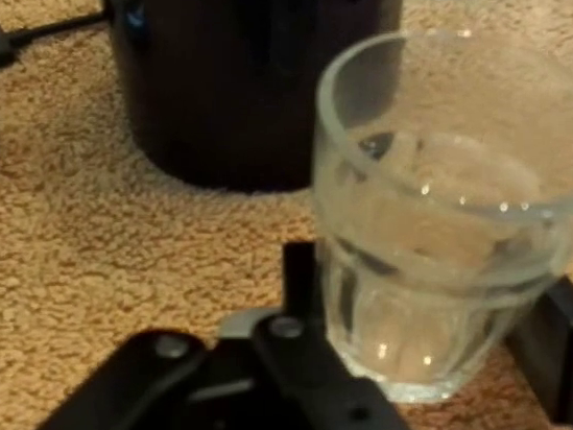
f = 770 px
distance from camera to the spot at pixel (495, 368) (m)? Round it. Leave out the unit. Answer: 0.17
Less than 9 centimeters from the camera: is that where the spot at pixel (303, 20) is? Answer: no
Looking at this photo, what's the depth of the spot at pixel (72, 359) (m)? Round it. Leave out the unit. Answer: 0.17
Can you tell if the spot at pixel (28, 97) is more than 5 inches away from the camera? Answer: yes
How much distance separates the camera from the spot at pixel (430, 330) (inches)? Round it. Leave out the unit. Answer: 5
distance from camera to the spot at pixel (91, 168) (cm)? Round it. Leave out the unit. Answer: 22
